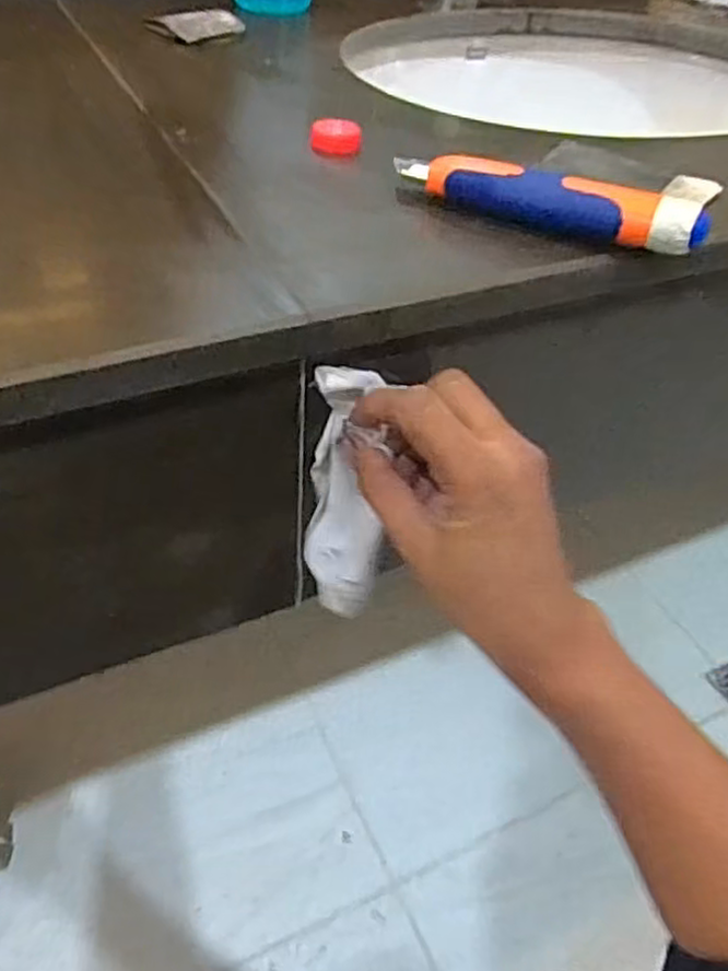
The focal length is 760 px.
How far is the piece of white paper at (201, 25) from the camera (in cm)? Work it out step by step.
Edges: (150, 29), (241, 20)
True size ≈ 7.1 cm
Apparent size = √((241 - 150)² + (29 - 20)²) = 91 px
Distance from the camera = focal length · true size / apparent size = 760 · 7.1 / 91 = 59.3 cm
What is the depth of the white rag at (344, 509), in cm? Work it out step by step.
Edges: (354, 368), (338, 616)
True size ≈ 12.6 cm
Apparent size = √((354 - 338)² + (616 - 368)²) = 249 px
Distance from the camera = focal length · true size / apparent size = 760 · 12.6 / 249 = 38.5 cm
